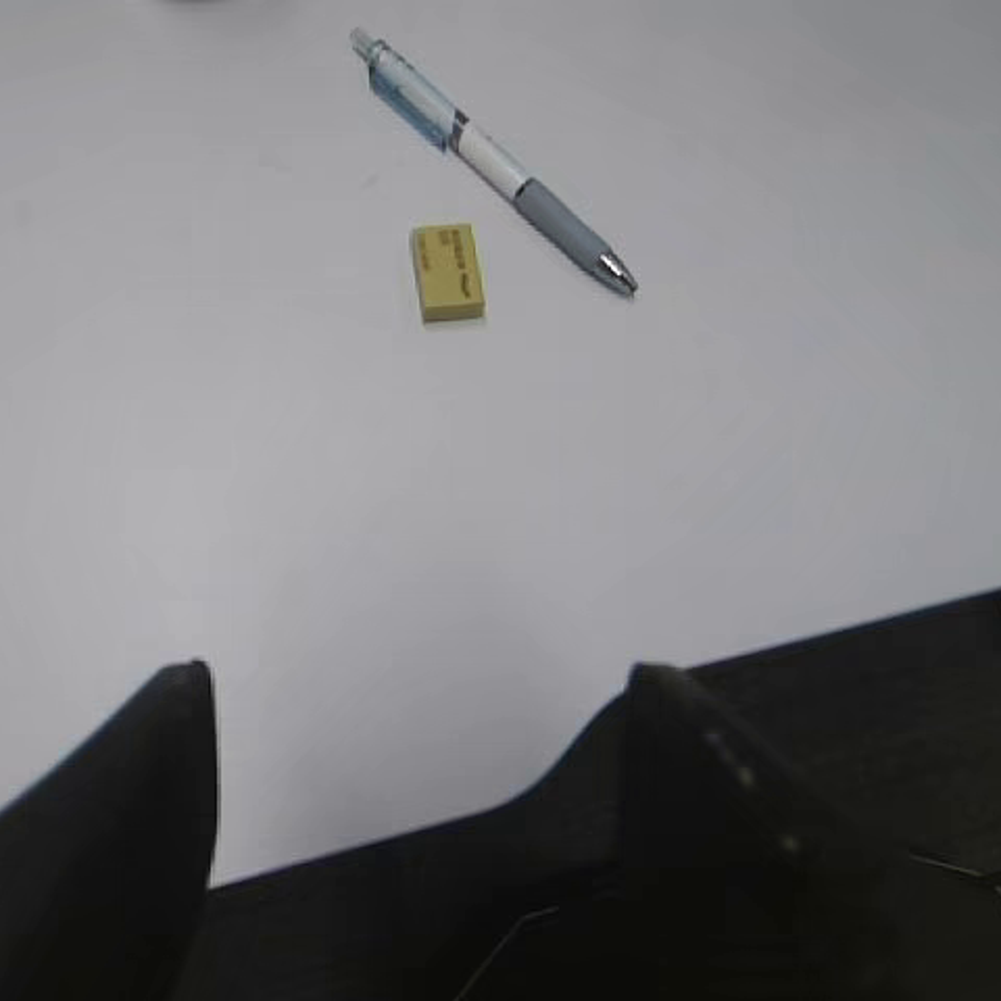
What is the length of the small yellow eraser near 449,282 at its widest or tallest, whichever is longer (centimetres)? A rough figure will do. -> 3 centimetres
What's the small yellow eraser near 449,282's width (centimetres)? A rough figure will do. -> 2 centimetres
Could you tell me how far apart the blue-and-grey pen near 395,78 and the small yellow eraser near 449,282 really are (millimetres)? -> 91 millimetres
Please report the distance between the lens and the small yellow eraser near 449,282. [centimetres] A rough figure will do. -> 35 centimetres
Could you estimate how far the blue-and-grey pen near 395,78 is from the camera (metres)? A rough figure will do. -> 0.39 metres
